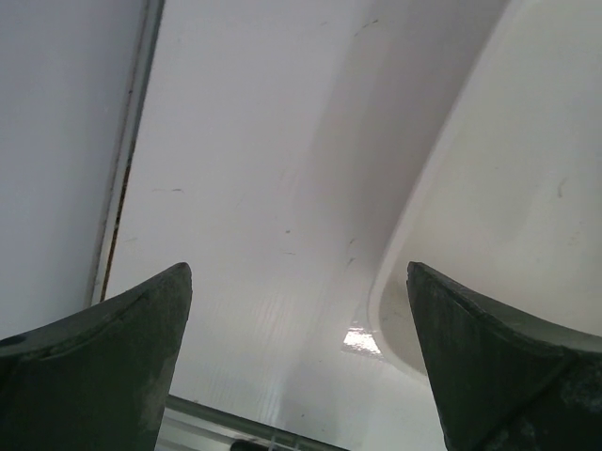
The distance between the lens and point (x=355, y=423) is thirty-nine centimetres.
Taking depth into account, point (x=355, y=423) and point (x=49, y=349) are thirty-eight centimetres apart.
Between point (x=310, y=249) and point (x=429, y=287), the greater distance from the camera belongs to point (x=310, y=249).
